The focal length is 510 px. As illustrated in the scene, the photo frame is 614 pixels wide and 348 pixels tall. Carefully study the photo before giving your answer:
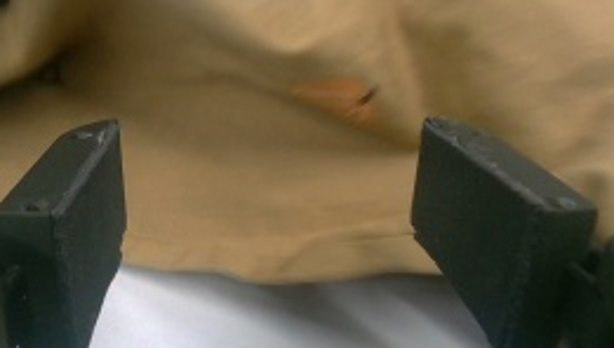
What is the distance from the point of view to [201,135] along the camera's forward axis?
0.16 m

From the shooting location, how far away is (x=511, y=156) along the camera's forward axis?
89mm

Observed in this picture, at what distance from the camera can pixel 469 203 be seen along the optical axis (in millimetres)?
89

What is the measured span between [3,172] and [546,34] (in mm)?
176

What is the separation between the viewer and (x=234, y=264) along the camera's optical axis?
136 millimetres

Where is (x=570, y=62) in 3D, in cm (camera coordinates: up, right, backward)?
(3.1, 7.1, -15.0)

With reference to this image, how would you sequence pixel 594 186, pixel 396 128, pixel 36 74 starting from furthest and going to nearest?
pixel 36 74 > pixel 396 128 > pixel 594 186

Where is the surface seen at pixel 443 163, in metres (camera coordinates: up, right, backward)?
(0.002, 0.024, -0.094)

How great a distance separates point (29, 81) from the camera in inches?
7.44

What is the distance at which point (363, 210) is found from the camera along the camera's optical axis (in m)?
0.13

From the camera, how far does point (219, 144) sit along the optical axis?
0.16 meters

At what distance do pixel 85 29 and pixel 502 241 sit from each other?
0.15m

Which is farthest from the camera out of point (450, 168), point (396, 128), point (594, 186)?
point (396, 128)

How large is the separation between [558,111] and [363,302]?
0.07 m

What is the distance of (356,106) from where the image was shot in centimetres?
14.8

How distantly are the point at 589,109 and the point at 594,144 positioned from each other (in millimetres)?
14

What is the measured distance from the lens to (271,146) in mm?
154

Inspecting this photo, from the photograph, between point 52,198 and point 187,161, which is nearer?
point 52,198

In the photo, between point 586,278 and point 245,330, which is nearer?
point 586,278

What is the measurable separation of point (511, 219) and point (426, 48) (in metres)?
0.09

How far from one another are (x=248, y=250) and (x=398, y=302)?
0.134 feet

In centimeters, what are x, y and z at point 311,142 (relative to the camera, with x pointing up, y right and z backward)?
(0.9, 0.1, -15.3)

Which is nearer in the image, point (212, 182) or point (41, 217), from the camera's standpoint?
point (41, 217)
